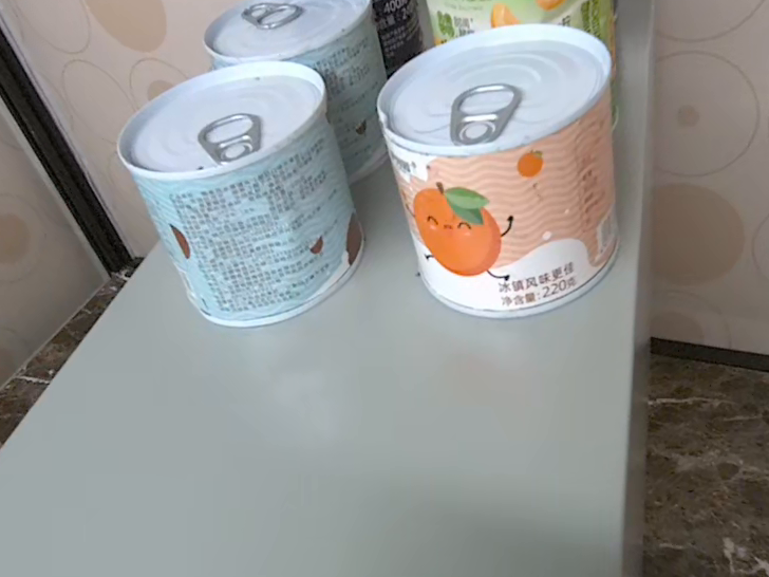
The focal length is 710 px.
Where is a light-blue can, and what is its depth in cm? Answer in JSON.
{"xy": [229, 152], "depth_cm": 23.3}
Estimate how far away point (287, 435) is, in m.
0.221
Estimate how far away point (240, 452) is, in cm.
22.0
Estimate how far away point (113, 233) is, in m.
1.000
